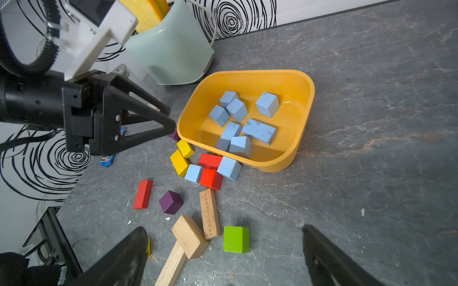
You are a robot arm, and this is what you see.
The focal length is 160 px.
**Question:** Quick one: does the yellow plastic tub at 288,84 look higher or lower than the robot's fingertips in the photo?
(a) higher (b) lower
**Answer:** a

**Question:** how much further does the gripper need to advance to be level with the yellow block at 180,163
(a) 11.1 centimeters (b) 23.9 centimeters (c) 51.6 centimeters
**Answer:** b

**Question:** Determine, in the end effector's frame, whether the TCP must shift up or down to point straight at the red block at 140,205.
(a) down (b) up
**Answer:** a

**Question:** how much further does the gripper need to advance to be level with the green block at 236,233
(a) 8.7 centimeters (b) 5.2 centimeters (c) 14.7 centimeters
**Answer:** a

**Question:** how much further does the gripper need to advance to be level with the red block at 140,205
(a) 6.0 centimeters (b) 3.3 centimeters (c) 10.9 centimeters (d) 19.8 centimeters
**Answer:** d

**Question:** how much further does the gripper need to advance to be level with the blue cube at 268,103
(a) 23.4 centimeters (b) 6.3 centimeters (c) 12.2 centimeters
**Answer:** a

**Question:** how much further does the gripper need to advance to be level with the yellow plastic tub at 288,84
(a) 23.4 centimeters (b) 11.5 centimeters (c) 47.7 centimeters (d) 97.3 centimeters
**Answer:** a

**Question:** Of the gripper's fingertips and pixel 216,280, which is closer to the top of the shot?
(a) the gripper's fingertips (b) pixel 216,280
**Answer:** a

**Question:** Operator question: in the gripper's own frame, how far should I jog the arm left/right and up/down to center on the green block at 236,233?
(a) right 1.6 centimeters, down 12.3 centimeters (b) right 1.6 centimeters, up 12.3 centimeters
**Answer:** a

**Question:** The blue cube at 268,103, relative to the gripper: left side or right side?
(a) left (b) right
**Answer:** b

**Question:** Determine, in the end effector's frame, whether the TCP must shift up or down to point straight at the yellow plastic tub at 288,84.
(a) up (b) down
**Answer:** a

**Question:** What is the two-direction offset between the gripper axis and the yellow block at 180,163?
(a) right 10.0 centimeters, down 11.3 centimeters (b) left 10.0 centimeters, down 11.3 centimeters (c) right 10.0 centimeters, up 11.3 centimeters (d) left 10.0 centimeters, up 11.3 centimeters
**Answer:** b

